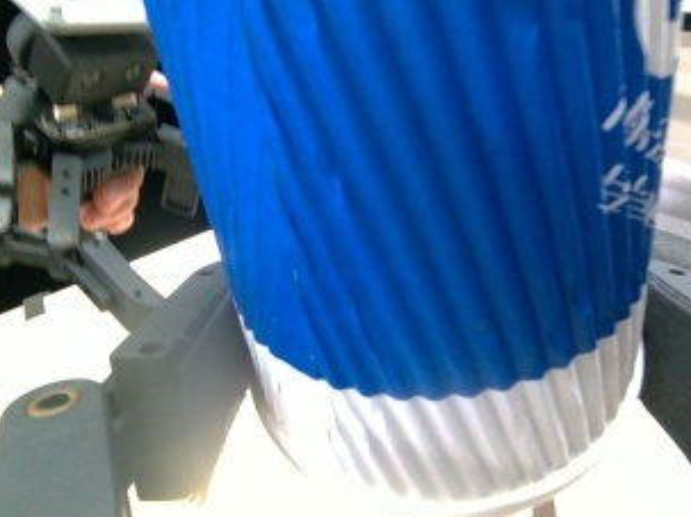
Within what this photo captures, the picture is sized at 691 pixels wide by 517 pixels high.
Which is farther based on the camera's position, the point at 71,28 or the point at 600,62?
the point at 71,28

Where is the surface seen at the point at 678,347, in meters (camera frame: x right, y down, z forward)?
(0.052, 0.014, 0.073)

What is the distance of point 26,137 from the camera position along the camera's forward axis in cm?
21.9

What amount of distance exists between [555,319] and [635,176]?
0.019 metres

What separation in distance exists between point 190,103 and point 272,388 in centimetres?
4.0

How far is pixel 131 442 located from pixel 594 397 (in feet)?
0.206

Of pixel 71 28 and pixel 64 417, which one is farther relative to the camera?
pixel 71 28

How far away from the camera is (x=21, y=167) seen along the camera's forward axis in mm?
222

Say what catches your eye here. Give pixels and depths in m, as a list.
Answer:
- single blue cup [420, 210]: 0.051 m

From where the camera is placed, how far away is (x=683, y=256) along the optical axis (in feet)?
4.744

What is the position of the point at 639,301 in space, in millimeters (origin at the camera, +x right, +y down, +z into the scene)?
(41, 6, 65)

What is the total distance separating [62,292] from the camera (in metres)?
0.600

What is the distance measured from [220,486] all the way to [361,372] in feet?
1.134

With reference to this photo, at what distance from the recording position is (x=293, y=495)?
0.345m

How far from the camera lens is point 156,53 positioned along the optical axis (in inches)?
8.48

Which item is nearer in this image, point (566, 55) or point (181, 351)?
point (566, 55)

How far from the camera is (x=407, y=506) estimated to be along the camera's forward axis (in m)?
0.068

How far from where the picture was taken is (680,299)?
0.244 feet
